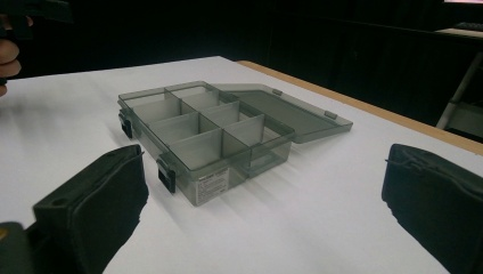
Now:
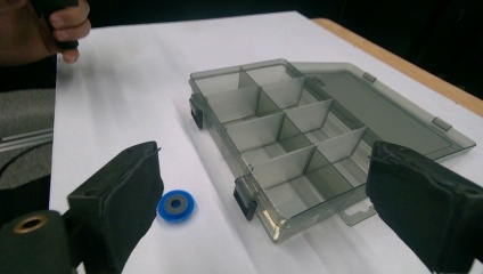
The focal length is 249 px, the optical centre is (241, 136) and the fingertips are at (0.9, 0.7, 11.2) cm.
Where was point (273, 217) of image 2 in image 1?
[187, 175]
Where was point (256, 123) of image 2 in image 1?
[175, 120]
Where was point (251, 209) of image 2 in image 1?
[170, 179]
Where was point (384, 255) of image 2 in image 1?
[287, 201]
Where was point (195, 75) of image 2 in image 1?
[123, 97]
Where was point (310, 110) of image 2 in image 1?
[222, 109]
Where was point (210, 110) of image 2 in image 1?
[135, 117]
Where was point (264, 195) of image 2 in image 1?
[179, 160]
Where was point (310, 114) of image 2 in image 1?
[224, 114]
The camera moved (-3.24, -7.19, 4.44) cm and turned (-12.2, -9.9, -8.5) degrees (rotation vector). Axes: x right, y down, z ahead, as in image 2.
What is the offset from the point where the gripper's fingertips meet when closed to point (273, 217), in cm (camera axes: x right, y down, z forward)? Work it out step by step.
In image 1: (187, 175)
Lens distortion: small
Corrected for the turn = (187, 175) rotated by (12.2, 9.9, 8.5) degrees = (230, 116)
Disparity in y = 116 - 217 = -101 px
Pixels from centre = 116 - 136 = -20 px
Depth = (focal length * move down - pixels from centre * move ahead) / disparity = (249 * (-7.19) - (-20) * 4.44) / (-101) = (-1790.31 - (-88.8)) / (-101) = -1701.51 / (-101) = 16.8 cm
Right of the camera = (x - centre x) * depth / focal length = (273 - 241) * 16.8 / 249 = 2.2 cm
Down from the camera = (y - centre y) * depth / focal length = (217 - 136) * 16.8 / 249 = 5.5 cm
Offset = (right, down, depth) - fingertips = (2.2, 5.5, 16.8) - (0.9, 0.7, 11.2) = (1.3, 4.8, 5.6) cm
Between the fingers? no
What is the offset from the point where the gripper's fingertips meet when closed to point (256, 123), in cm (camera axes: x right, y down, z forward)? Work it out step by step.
In image 1: (175, 120)
Lens distortion: small
Corrected for the turn = (175, 120) rotated by (12.2, 9.9, 8.5) degrees = (225, 60)
Disparity in y = 60 - 123 = -63 px
Pixels from centre = 60 - 136 = -76 px
Depth = (focal length * move down - pixels from centre * move ahead) / disparity = (249 * (-7.19) - (-76) * 4.44) / (-63) = (-1790.31 - (-337.44)) / (-63) = -1452.87 / (-63) = 23.1 cm
Right of the camera = (x - centre x) * depth / focal length = (256 - 241) * 23.1 / 249 = 1.4 cm
Down from the camera = (y - centre y) * depth / focal length = (123 - 136) * 23.1 / 249 = -1.2 cm
Offset = (right, down, depth) - fingertips = (1.4, -1.2, 23.1) - (0.9, 0.7, 11.2) = (0.5, -1.9, 11.9) cm
Between the fingers? no
